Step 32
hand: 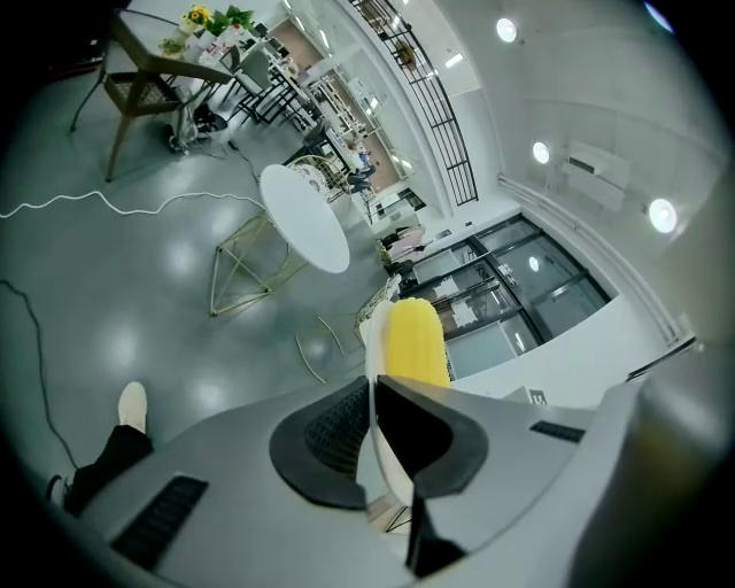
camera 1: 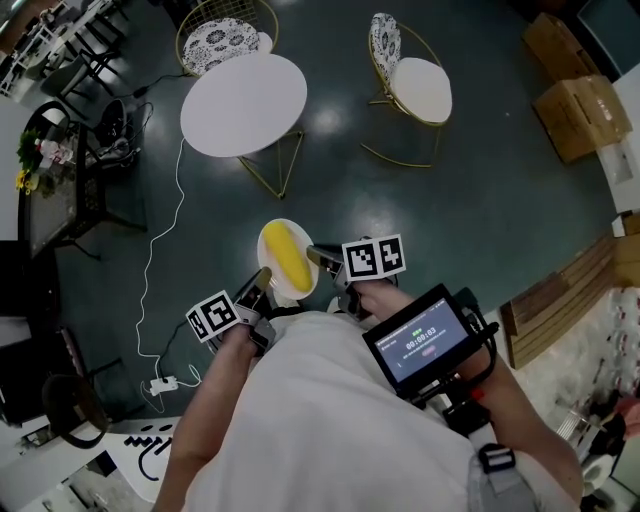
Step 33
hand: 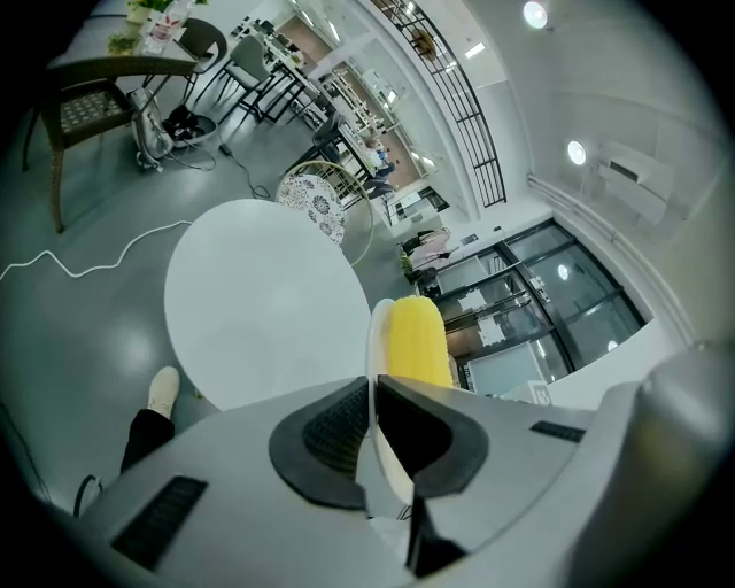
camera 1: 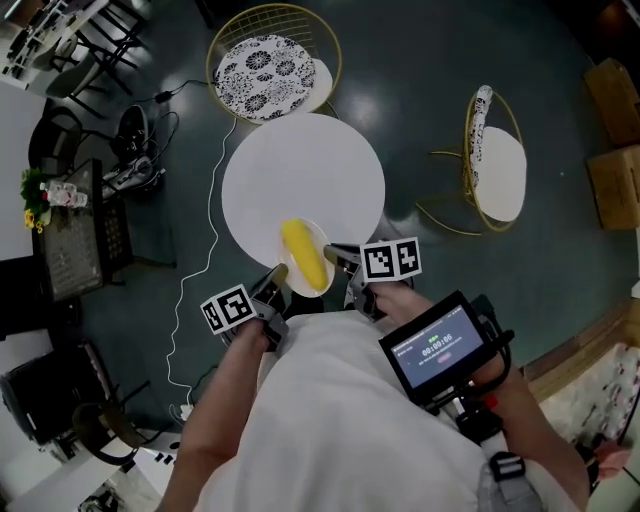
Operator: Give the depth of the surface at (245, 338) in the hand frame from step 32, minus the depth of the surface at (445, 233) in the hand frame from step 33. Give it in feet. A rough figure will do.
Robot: -11 feet.
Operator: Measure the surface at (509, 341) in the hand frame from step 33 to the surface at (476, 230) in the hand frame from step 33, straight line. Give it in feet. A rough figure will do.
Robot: 10 feet.
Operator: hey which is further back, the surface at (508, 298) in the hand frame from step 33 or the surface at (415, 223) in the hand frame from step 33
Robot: The surface at (415, 223) in the hand frame from step 33.
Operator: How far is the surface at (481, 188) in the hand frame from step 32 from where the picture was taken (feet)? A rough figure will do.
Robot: 15 feet.
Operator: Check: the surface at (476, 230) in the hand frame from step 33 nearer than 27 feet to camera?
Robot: Yep.
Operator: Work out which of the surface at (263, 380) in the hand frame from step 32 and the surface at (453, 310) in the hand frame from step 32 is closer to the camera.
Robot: The surface at (263, 380) in the hand frame from step 32.
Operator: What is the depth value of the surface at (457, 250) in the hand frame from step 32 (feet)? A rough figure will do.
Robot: 15 feet.
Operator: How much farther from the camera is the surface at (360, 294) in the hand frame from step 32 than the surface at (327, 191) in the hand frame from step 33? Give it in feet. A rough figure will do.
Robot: 6 feet.
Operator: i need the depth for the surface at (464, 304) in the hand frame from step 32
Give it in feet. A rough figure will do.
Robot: 12 feet.
